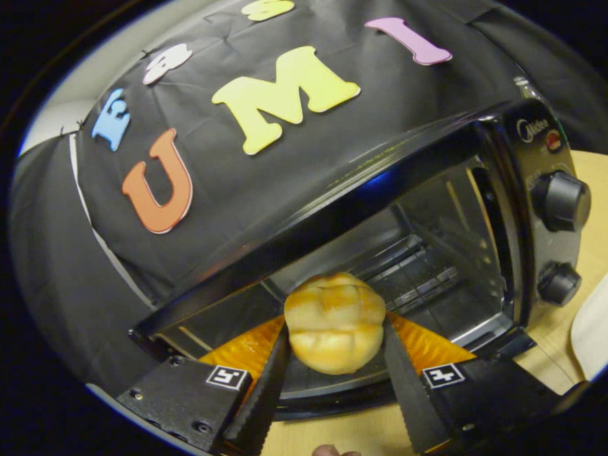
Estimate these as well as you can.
Q1. Checking: how far is the spot at (263, 391) from my camera right now? Tell me briefly.
A1. The camera is 6.5 cm from the spot at (263, 391).

Q2. Which is nearer to the camera, would you say: the spot at (372, 211) or the spot at (281, 94)? Tell me briefly.
A2. The spot at (372, 211), by the look of it.

Q3. Find which of the spot at (333, 159) and the spot at (283, 343) lies farther from the camera. Tell me briefly.
A3. The farther one is the spot at (333, 159).

Q4. What depth does the camera see the spot at (324, 89) at? Tell me briefly.
A4. Maybe 48.3 cm.

Q5. Depth estimate for the spot at (172, 123), please. Tell me briefly.
A5. I'd estimate 54.8 cm.

Q6. how far between the spot at (283, 343) and the spot at (263, 391)
Tell me briefly.
A6. Roughly 4.4 cm.

